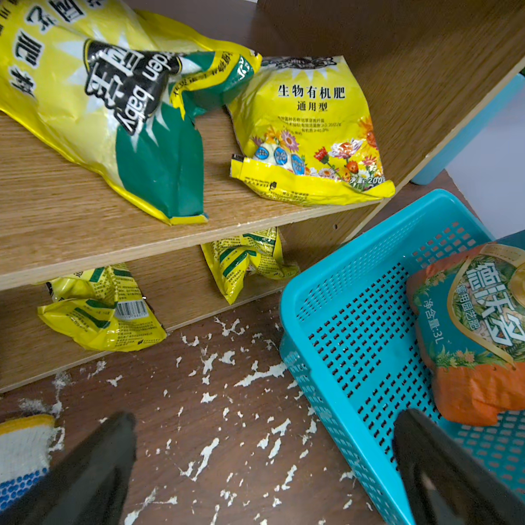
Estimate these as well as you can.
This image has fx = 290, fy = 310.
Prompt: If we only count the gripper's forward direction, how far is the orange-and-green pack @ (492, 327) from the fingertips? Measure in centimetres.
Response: Approximately 18.1 cm.

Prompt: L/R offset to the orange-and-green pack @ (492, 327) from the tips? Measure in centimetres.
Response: Right: 24.3 cm.

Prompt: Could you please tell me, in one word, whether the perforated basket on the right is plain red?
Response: Turquoise

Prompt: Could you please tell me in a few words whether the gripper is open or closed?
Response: It is open.

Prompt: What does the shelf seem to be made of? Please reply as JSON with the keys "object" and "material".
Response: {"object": "shelf", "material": "wood"}

